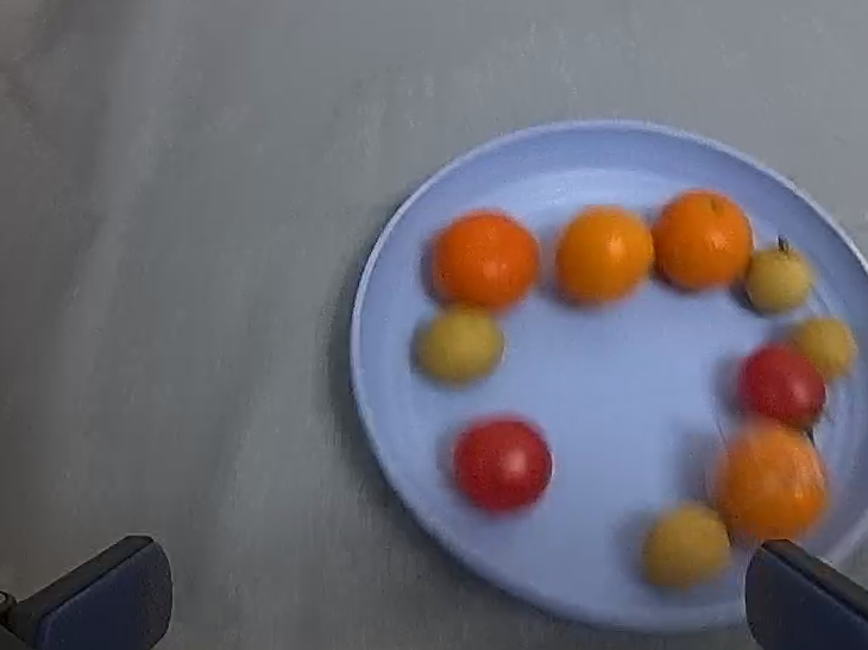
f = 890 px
(1) How wide must the gripper open to fit around the yellow fruit seen at x=687, y=547? Reply in plain English.
Solution: Probably around 2.9 cm.
(2) Where along the depth axis is the light blue plate seen at x=610, y=396, counting from the camera? Reply in plain English.
Solution: 30.6 cm, roughly.
(3) What's the camera's distance to the yellow fruit seen at x=687, y=547? Reply in plain English.
Solution: Depth: 26.1 cm.
(4) Depth of the grey cloth seen at x=16, y=134 from the viewer? Reply in plain English.
Solution: Its depth is about 27.3 cm.
(5) How far is the grey cloth seen at x=16, y=134 away from the light blue plate seen at x=610, y=396? Reply in plain English.
Solution: About 22.8 cm, straight-line.
